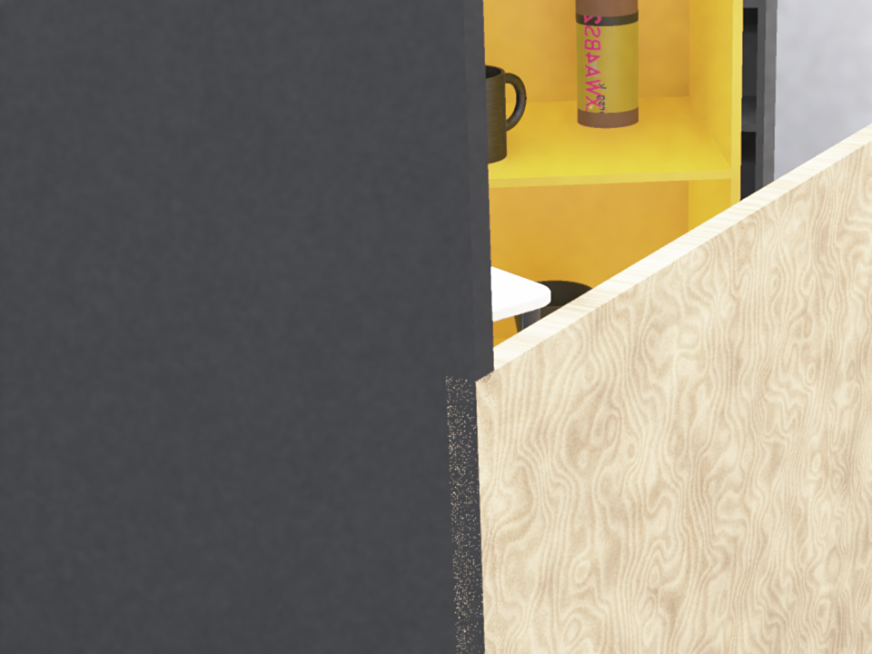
Hey, which is nearer the camera, pixel (263, 367) or pixel (531, 43)?
pixel (263, 367)

Do you think pixel (747, 121) or pixel (620, 243) is closer to the camera?
pixel (620, 243)

Compute the depth of pixel (512, 327) in camera coordinates. No need to be exact.
about 2.1m

Please tell me the depth of pixel (560, 305) as seen from the camera. No need to be exact.
about 2.0m

Quick one: depth of pixel (500, 237)? No need to be exact.
about 2.0m

